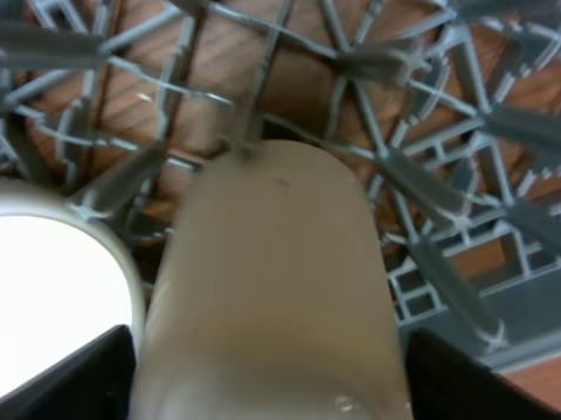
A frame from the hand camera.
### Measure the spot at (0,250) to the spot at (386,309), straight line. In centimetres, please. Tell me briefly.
My estimate is 12.1 cm.

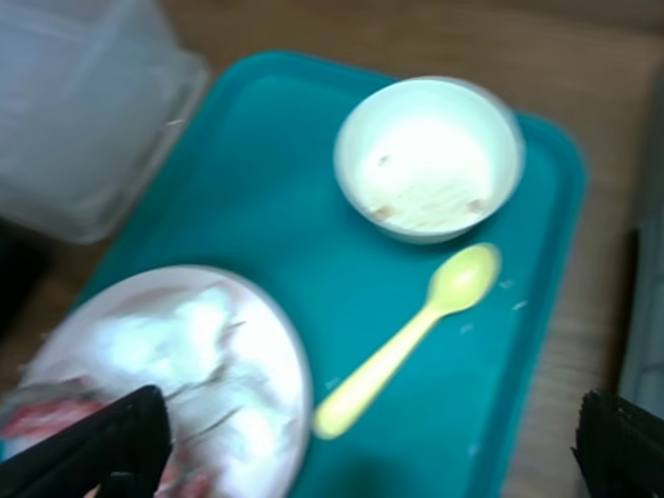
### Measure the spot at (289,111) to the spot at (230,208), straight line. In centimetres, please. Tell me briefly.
My estimate is 9.8 cm.

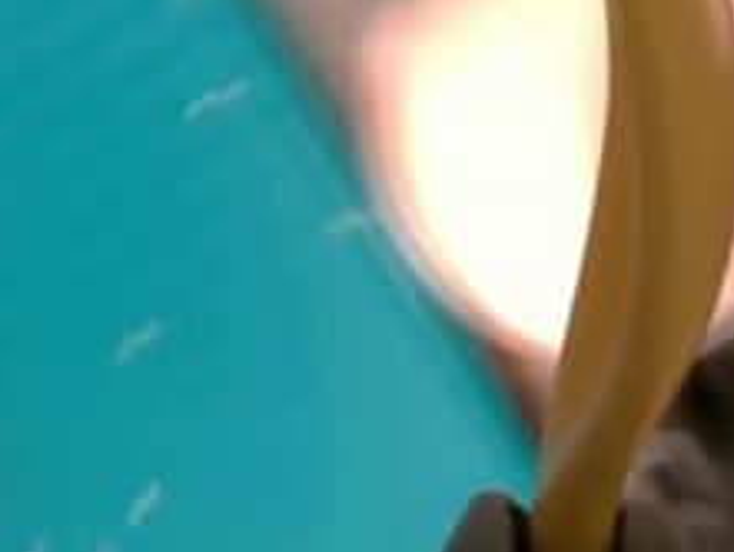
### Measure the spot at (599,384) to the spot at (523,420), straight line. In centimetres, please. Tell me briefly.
My estimate is 29.5 cm.

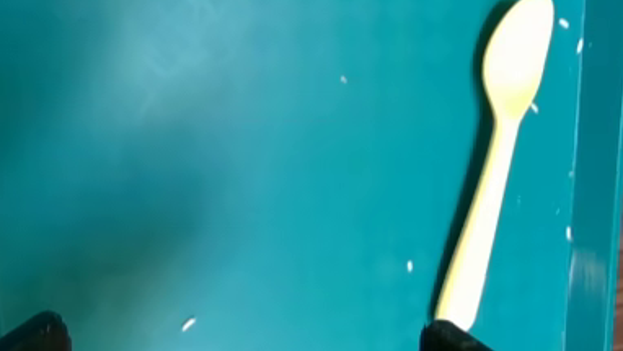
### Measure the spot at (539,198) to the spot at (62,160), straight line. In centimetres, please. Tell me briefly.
My estimate is 22.3 cm.

